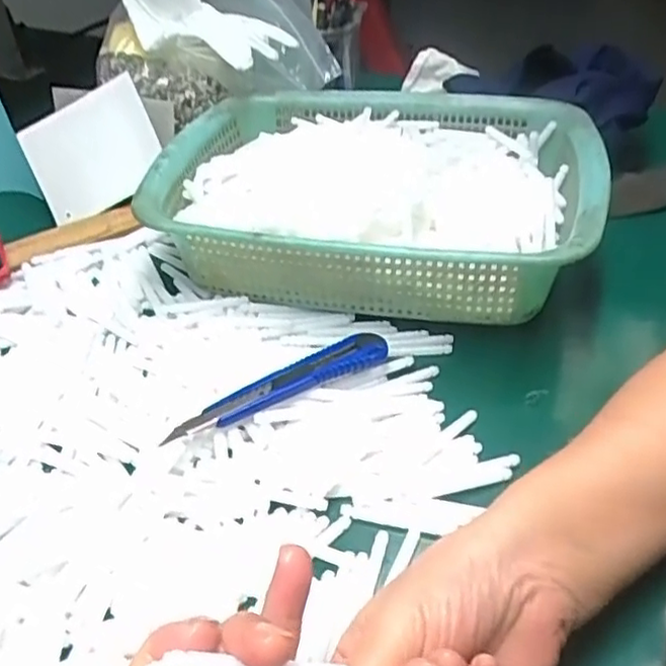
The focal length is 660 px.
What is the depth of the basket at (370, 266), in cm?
48.8
